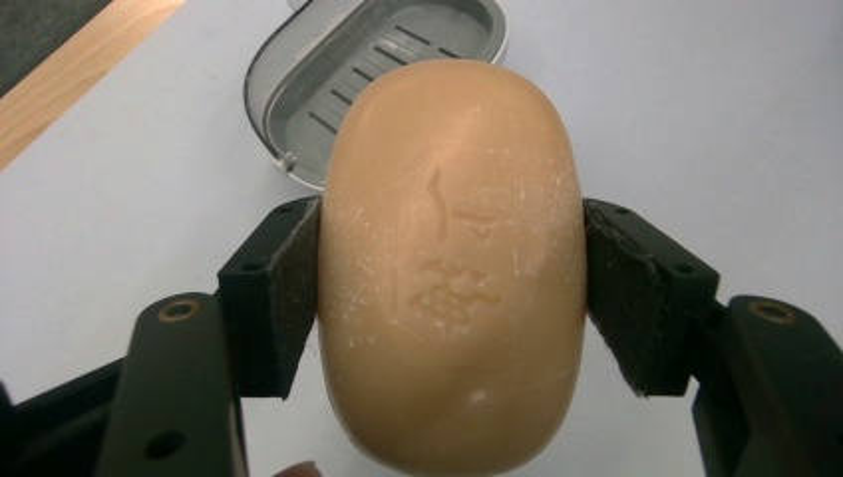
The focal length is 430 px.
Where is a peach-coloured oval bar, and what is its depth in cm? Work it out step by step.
Location: (452, 233)
Edge pixels: (321, 267), (583, 267)
Span in the image = 583 - 321 = 262 px
True span ≈ 5.7 cm
Depth = focal length × true span / span in the image = 430 × 5.7 / 262 = 9.4 cm
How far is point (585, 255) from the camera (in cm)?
9.8
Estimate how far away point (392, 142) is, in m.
0.093
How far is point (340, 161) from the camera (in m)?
0.098
